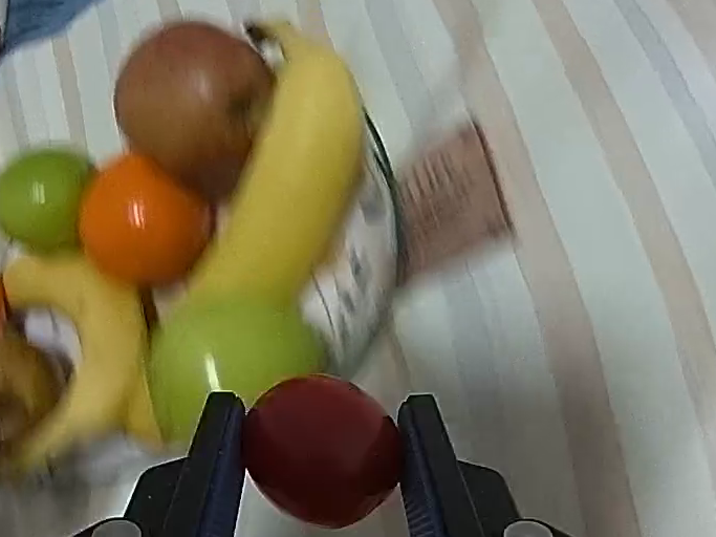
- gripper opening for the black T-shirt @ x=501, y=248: black T-shirt not found
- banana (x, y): x=283, y=175
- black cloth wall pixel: not in this picture
